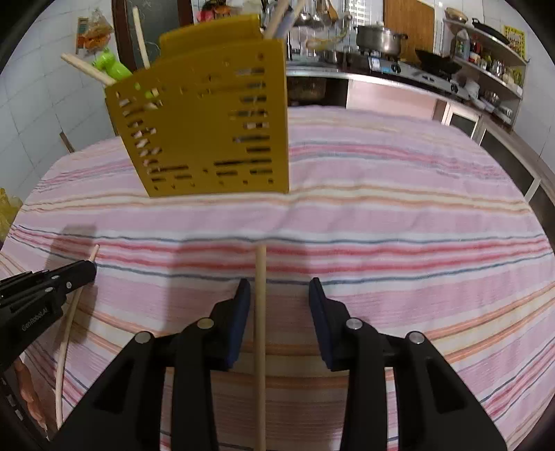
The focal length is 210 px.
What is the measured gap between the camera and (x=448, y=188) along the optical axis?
0.611ft

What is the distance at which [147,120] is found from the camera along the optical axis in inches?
5.32

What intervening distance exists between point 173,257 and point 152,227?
1.80 inches

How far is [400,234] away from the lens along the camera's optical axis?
15.1 cm

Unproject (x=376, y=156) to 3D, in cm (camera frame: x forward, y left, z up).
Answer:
(22.0, -11.4, 8.3)

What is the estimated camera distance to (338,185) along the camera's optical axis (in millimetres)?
190

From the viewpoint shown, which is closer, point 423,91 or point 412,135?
point 412,135

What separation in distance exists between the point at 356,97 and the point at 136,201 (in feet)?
3.127

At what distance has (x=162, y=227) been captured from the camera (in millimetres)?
167

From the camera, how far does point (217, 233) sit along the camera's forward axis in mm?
160

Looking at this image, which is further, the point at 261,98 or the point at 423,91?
the point at 423,91

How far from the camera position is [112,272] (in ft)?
0.454

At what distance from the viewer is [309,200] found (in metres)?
0.179

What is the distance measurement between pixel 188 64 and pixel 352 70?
0.988 meters

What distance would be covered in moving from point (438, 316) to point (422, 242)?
0.063m

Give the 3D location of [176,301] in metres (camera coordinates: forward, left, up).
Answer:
(0.125, 0.067, -0.049)

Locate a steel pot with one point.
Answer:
(381, 39)

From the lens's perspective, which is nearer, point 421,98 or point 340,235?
point 340,235
